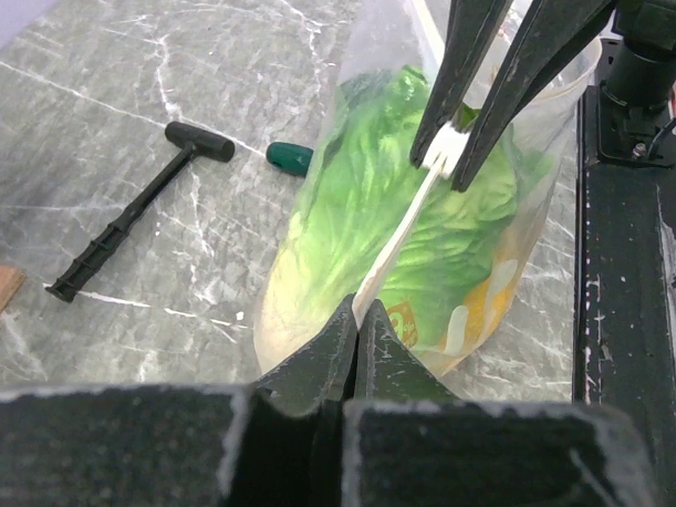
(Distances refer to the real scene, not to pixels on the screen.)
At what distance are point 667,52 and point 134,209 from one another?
500 millimetres

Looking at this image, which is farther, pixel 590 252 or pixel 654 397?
pixel 590 252

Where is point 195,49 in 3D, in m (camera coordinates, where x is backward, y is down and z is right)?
(-0.605, -0.252, -0.174)

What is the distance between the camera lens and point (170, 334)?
15.12 inches

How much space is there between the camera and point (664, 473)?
0.282 m

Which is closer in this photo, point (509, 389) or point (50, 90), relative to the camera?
point (509, 389)

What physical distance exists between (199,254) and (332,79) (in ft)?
0.850

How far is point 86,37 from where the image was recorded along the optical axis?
2.111 feet

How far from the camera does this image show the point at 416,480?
30 millimetres

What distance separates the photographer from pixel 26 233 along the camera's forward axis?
18.13 inches

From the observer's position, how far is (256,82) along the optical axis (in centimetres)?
55.6

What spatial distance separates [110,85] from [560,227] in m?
0.519

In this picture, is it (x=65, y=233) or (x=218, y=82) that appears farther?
(x=218, y=82)

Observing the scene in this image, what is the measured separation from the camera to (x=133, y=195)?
47.4 cm

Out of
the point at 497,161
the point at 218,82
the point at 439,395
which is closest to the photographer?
the point at 439,395

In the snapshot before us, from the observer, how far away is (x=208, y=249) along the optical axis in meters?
0.427

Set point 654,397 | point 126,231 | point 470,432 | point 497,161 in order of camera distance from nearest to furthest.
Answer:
1. point 470,432
2. point 497,161
3. point 654,397
4. point 126,231

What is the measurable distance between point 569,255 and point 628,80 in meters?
0.200

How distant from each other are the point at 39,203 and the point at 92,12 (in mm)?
344

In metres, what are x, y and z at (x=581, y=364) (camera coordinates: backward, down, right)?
(-0.331, 0.081, 0.177)

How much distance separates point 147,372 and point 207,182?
189 millimetres

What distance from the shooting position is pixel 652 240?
37.7 centimetres

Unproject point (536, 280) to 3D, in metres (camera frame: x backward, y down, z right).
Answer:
(-0.372, 0.022, 0.160)
